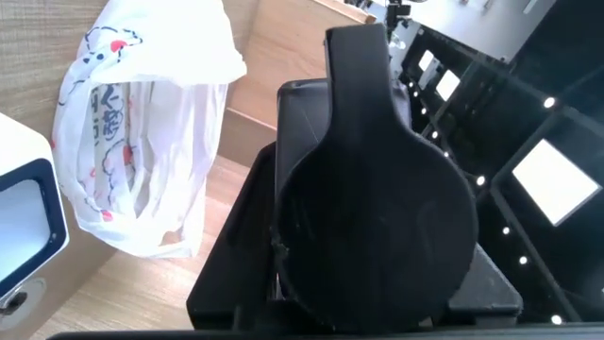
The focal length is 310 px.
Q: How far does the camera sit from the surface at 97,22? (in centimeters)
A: 27.2 centimeters
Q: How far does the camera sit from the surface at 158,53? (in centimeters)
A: 27.5 centimeters
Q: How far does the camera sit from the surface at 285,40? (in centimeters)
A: 75.3 centimeters
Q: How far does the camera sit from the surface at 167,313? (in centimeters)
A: 49.2 centimeters
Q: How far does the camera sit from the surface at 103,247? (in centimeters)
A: 48.9 centimeters
